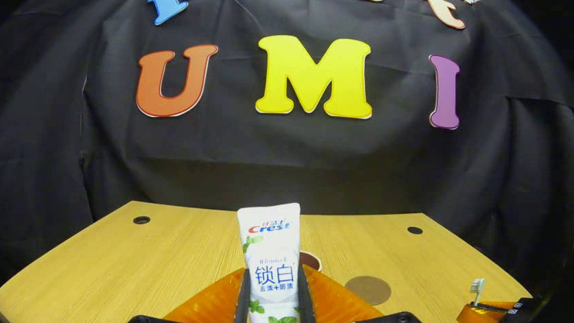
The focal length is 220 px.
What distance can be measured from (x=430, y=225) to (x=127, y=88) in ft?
3.68

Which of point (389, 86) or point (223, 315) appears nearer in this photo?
point (223, 315)

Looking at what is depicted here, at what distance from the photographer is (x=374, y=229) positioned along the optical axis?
1.779 ft

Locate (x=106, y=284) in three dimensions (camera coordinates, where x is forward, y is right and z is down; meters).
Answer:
(0.215, -0.304, 0.228)

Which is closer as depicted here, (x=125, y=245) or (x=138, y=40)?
(x=125, y=245)

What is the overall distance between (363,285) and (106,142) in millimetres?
868

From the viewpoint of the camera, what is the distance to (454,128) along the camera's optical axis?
0.60 meters

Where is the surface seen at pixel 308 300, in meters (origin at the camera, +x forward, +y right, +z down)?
(0.089, 0.012, 0.079)

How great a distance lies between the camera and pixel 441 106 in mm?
584

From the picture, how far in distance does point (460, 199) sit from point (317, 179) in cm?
58.8

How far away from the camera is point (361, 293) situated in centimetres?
29.1

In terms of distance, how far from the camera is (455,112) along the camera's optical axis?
58.4cm

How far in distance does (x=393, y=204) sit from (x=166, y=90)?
852mm

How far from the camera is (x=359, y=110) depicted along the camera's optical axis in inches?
23.93

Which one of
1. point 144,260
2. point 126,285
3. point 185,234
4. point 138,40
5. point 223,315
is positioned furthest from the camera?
point 138,40

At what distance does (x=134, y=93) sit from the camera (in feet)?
1.91

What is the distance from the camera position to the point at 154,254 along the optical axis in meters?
0.35

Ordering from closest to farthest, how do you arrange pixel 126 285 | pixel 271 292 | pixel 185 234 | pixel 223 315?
pixel 223 315 < pixel 271 292 < pixel 126 285 < pixel 185 234

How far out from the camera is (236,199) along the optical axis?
633 mm

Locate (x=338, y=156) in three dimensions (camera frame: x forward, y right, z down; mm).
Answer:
(622, 149, -20)

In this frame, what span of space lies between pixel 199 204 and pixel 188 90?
41.0 cm

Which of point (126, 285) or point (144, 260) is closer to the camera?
point (126, 285)

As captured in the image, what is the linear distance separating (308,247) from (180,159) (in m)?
0.46
